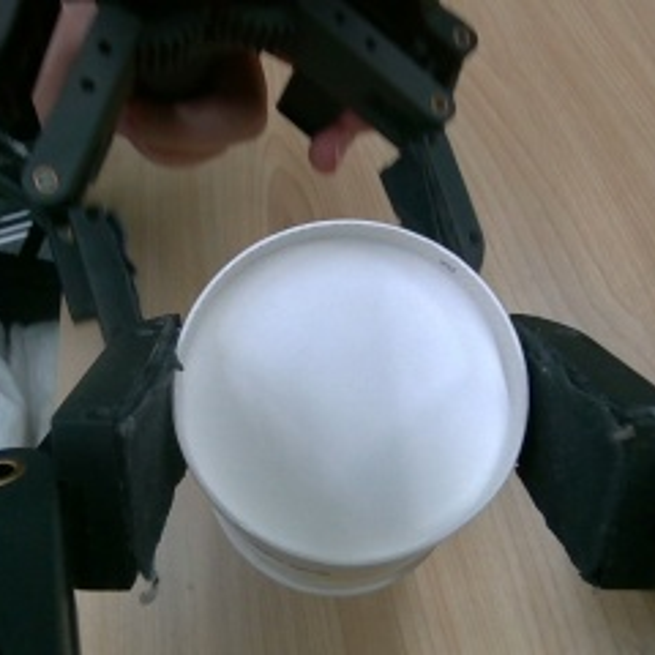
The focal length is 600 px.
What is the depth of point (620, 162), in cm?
27.5
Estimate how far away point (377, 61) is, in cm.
15.0
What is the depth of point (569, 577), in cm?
19.3
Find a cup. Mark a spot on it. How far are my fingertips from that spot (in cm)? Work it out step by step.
Where the fingertips would meet: at (342, 361), depth ≈ 11.2 cm
Cup: at (350, 383), depth ≈ 8.7 cm
Ahead = object depth − fingertip depth = 8.7 − 11.2 = -2.5 cm
Right of the fingertips ≈ -0.1 cm
Down from the fingertips ≈ 0.2 cm
Straight-line distance = √(ahead² + right² + down²) = √((-2.5)² + (-0.1)² + 0.2²) = 2.5 cm
